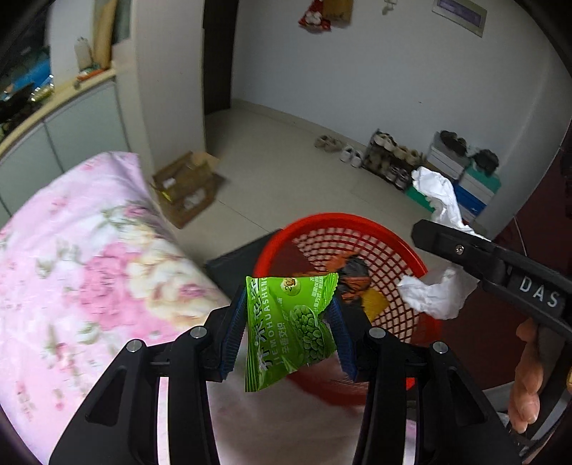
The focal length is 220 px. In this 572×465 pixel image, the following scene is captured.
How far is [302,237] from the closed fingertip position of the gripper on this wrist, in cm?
12.1

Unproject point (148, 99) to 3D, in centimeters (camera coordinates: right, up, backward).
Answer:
(-53.2, 53.7, -60.7)

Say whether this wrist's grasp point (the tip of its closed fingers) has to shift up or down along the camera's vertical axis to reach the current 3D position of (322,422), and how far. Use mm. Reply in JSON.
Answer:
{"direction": "down", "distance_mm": 94}

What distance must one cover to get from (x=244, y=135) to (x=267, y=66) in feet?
2.475

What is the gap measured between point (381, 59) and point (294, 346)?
1.791 m

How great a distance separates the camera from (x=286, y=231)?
0.723 feet

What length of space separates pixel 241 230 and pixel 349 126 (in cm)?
129.6

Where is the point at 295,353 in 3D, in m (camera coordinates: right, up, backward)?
(0.005, -0.054, -0.092)

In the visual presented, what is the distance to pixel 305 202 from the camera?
123.6 cm

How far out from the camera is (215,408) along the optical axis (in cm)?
10.5

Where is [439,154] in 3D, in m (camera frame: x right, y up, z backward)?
(1.056, 0.569, -1.155)

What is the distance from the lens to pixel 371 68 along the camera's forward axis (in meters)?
1.172

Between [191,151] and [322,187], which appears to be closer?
[191,151]

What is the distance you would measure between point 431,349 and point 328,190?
132.9cm

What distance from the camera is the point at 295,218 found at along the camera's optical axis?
3.766ft

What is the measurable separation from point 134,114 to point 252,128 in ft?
3.931

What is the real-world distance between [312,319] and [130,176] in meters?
0.345

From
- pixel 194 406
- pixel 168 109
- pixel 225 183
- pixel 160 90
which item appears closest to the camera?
pixel 194 406

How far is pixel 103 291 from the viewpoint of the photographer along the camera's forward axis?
13.7cm

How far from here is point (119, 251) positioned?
162 mm

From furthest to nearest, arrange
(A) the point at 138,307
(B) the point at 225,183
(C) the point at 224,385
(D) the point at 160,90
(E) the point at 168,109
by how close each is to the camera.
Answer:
1. (B) the point at 225,183
2. (E) the point at 168,109
3. (D) the point at 160,90
4. (A) the point at 138,307
5. (C) the point at 224,385

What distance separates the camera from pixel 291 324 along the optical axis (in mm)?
96

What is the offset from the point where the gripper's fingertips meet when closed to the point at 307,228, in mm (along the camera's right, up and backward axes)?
(25, 45, -109)

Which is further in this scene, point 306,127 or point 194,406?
point 306,127

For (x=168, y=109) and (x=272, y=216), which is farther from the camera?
(x=272, y=216)

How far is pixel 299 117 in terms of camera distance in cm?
181.1

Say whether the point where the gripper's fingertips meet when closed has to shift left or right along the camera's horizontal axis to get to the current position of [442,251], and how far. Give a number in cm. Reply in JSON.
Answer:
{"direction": "right", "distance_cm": 8.5}
